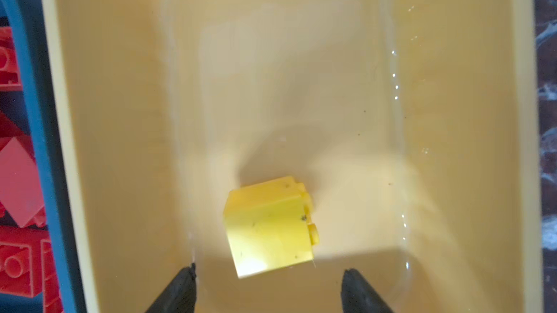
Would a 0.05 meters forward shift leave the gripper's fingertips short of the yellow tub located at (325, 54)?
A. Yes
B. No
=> A
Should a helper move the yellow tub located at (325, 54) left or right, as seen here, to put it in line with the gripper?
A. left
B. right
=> A
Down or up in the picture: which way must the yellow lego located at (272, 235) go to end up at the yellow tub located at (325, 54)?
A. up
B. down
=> A
